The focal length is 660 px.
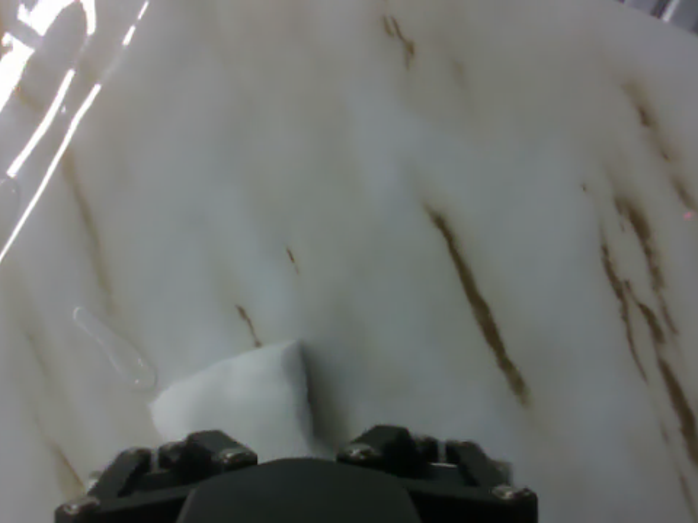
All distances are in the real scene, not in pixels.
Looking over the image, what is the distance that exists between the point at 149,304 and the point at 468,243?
147 millimetres

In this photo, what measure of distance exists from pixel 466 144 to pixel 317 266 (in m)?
0.085

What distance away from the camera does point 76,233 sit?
0.303 metres

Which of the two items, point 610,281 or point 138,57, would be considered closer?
point 610,281

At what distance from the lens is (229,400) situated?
27.4cm

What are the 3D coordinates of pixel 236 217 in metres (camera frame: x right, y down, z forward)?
(-0.052, -0.020, 0.298)

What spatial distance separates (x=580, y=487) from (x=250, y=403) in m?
0.141

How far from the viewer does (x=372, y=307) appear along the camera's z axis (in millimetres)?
291

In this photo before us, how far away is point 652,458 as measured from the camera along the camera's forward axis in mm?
280

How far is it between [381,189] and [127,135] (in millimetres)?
123

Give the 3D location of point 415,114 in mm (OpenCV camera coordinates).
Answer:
(29, -66, 296)

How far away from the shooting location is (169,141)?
0.303 meters

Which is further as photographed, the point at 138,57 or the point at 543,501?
the point at 138,57

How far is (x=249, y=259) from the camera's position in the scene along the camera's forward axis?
297mm

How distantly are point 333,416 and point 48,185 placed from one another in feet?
0.565

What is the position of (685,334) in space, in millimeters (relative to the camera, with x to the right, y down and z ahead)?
(139, 30, 282)

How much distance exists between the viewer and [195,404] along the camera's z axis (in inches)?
10.88

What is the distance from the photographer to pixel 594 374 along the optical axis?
283 mm

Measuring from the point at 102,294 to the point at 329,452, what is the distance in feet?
0.415

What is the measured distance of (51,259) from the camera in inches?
11.92
